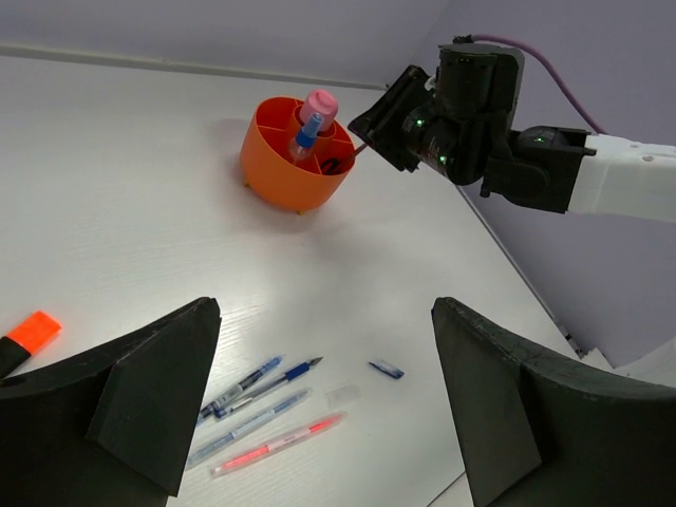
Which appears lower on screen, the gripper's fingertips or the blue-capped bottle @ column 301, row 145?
The gripper's fingertips

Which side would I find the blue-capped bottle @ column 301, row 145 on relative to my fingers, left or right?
Left

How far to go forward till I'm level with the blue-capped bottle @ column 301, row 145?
13.3 inches

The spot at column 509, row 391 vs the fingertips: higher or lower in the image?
Lower

